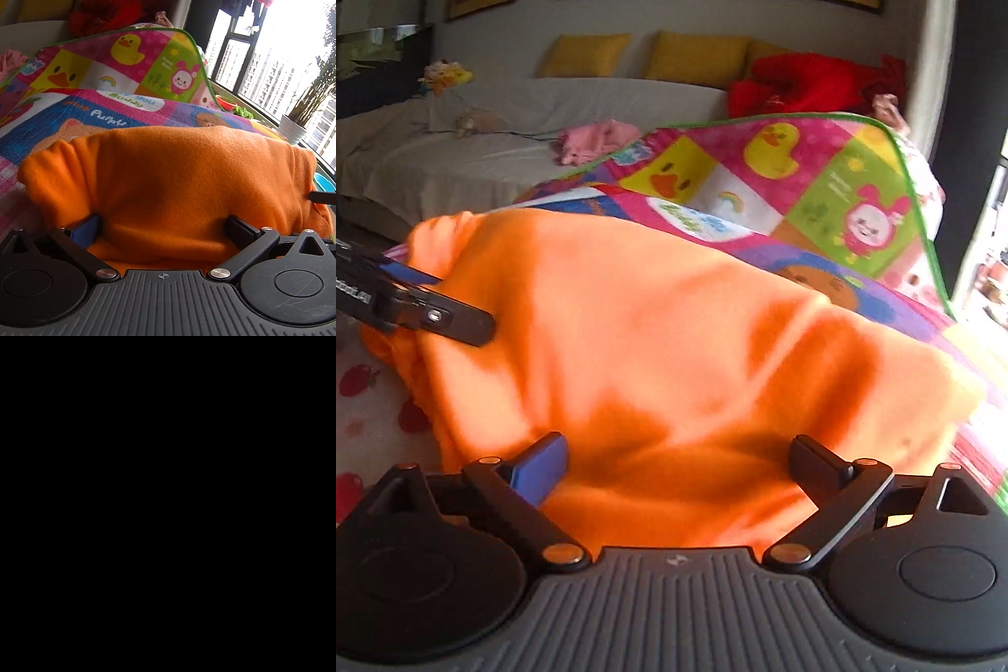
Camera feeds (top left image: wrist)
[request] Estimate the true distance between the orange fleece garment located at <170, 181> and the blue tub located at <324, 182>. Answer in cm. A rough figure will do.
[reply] Roughly 188 cm.
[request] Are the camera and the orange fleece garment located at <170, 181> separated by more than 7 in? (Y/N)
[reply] N
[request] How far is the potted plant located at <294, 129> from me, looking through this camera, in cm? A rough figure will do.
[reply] The camera is 146 cm from the potted plant located at <294, 129>.
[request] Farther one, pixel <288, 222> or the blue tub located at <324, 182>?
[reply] The blue tub located at <324, 182> is further away.
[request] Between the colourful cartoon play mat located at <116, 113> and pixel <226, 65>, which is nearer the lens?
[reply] That would be the colourful cartoon play mat located at <116, 113>.
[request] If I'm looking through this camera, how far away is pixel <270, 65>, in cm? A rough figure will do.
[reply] Depth: 213 cm.
